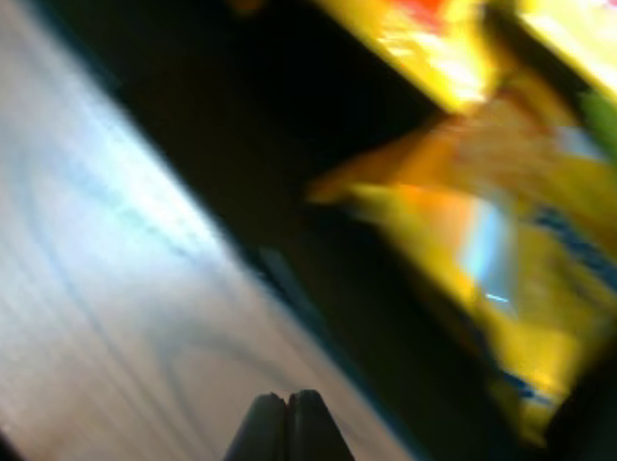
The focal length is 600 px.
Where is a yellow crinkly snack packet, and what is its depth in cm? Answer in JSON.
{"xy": [493, 196], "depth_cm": 12.0}
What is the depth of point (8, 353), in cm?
29.4
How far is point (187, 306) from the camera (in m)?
0.231
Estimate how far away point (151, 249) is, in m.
0.227
